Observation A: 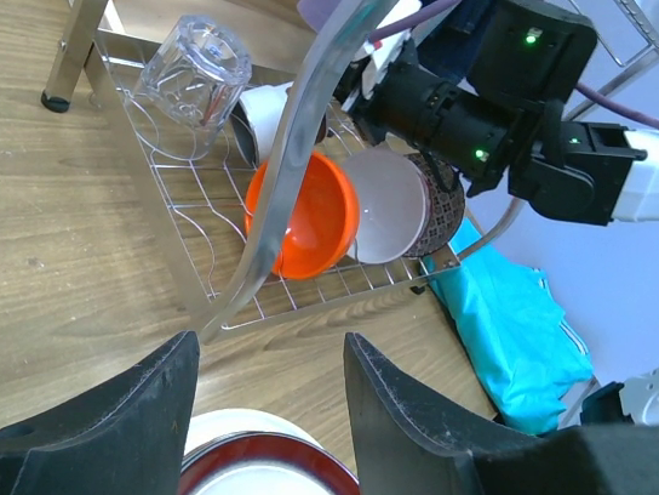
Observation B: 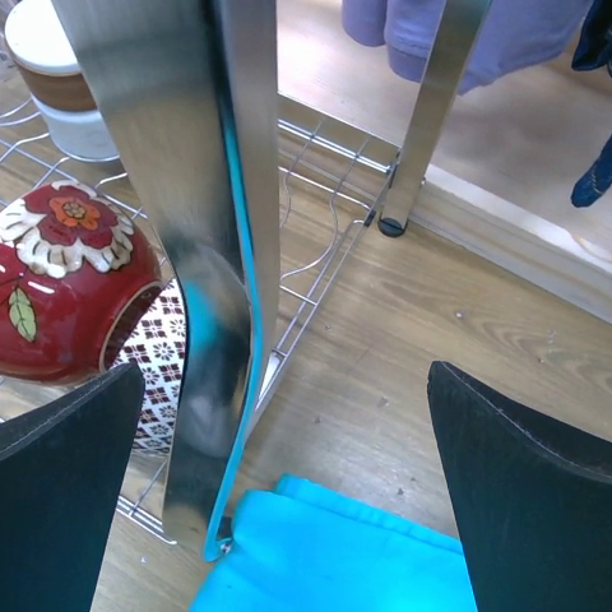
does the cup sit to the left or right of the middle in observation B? Left
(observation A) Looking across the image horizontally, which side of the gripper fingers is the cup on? Left
